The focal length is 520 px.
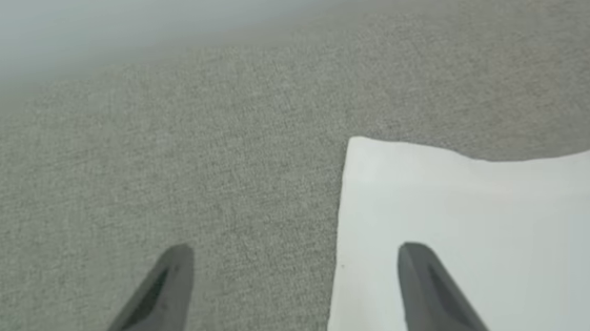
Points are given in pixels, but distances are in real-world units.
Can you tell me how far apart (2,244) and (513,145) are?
0.210m

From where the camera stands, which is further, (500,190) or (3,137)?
(3,137)

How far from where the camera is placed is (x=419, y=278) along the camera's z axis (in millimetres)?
96

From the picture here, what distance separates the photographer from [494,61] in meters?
0.245

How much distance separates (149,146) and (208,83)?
0.149 ft

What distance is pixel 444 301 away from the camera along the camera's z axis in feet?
0.295

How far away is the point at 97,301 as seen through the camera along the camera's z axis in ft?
0.588

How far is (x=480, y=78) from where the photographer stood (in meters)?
0.238

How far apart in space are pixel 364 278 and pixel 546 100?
0.390ft

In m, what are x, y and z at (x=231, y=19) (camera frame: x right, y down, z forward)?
(-0.050, -0.115, 0.430)

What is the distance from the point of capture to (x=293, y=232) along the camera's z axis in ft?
0.625

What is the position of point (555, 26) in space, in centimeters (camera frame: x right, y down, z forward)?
(12.7, -6.7, 25.9)

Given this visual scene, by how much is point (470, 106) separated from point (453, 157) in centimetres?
3.2

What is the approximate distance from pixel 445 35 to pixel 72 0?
0.269 meters

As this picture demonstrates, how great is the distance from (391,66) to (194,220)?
119mm

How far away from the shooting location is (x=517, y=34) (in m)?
0.258

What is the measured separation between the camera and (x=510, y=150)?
208mm

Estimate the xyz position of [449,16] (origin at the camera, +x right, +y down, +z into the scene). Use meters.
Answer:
(0.079, -0.075, 0.273)

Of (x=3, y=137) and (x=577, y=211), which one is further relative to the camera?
(x=3, y=137)

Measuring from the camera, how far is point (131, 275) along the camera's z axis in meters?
0.185
